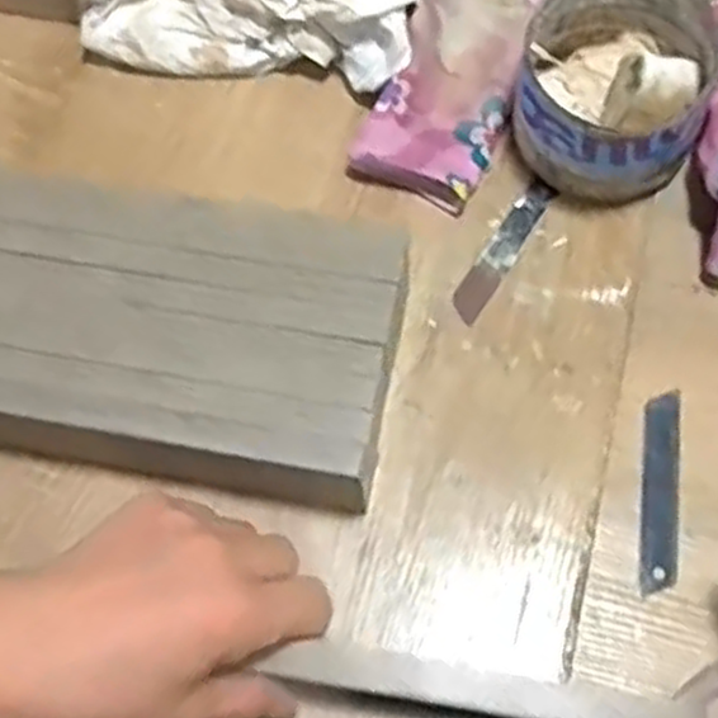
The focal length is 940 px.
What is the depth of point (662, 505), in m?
0.45
